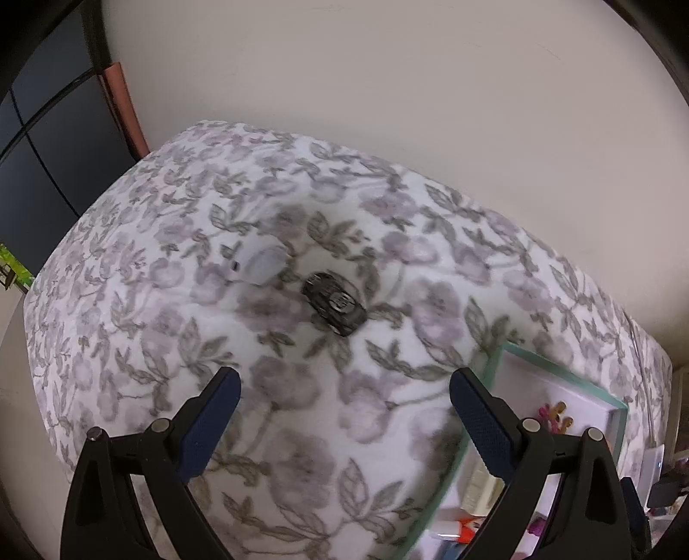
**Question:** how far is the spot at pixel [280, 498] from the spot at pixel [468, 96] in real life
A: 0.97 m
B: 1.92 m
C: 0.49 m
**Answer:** C

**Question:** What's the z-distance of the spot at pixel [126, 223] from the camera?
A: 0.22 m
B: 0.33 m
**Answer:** B

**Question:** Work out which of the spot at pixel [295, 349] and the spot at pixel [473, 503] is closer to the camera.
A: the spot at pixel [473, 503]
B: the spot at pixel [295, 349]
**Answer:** A

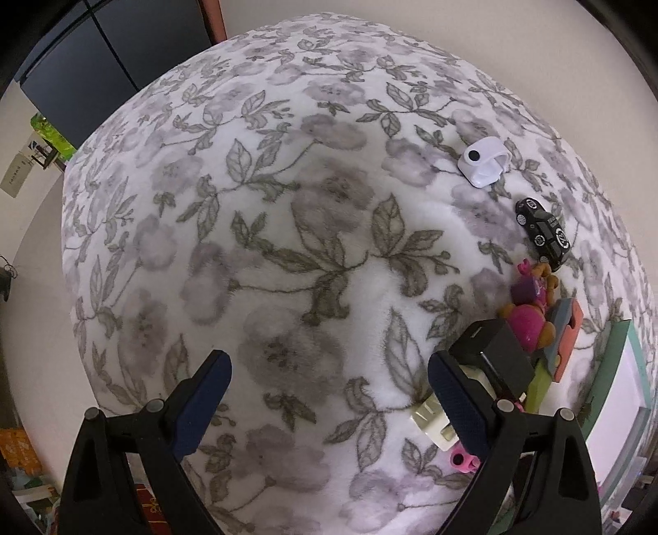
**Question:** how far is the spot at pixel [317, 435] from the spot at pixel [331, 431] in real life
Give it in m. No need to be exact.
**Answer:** 0.01 m

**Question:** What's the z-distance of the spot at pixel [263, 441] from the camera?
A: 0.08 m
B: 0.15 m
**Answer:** B

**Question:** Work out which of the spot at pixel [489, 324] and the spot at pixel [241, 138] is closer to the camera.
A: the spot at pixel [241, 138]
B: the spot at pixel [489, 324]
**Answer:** B

